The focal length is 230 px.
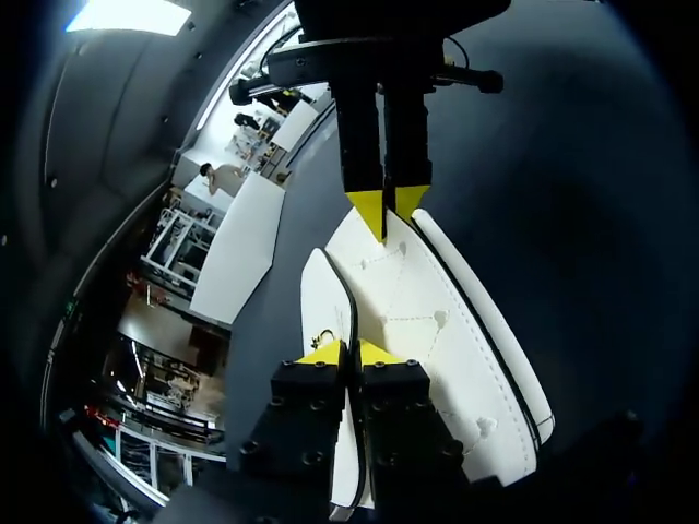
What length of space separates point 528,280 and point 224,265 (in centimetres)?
55.0

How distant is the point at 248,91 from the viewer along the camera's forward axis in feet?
0.290

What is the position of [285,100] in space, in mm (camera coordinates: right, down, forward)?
(-1231, -3079, 3587)

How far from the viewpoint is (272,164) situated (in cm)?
505.4

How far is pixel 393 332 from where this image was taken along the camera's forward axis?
0.123 meters

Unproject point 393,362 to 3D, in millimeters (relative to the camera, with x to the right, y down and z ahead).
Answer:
(19, 44, 90)

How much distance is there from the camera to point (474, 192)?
0.555 feet

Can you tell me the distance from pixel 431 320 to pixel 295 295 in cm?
27.9

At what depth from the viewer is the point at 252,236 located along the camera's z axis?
0.519 metres

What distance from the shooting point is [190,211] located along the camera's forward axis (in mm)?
3867

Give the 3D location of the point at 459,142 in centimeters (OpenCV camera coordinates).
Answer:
(11.8, -12.6, 20.4)

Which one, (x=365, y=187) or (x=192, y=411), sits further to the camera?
(x=192, y=411)

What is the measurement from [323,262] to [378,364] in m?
0.116

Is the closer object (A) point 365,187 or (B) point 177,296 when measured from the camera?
(A) point 365,187

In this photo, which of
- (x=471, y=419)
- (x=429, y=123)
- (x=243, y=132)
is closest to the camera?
(x=471, y=419)

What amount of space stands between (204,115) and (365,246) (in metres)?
6.102

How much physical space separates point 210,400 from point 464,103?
4697mm

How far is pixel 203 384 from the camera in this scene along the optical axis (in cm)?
311.0

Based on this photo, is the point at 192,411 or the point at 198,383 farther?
the point at 198,383

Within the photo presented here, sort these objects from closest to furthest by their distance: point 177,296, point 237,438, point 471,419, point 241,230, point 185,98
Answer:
point 471,419, point 237,438, point 241,230, point 177,296, point 185,98

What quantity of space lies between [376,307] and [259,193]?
0.639m

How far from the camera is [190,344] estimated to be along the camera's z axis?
3.350 m

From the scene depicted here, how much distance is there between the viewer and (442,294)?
10.1cm
